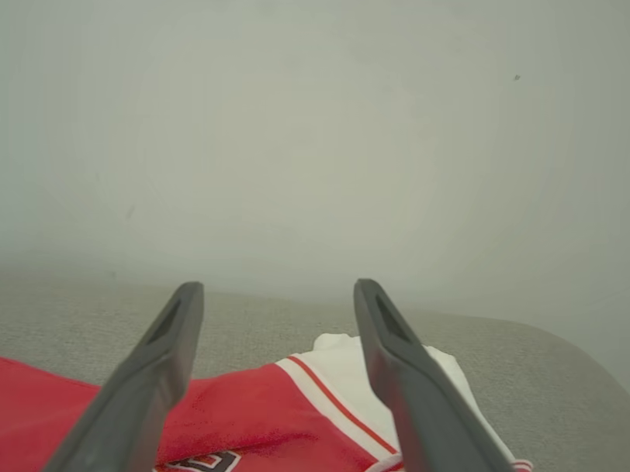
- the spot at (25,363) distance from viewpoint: 20.9 cm
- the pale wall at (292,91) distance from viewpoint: 40.4 cm
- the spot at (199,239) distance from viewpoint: 45.7 cm
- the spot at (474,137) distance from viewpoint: 43.4 cm
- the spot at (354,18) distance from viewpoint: 38.4 cm
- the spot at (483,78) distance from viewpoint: 41.1 cm
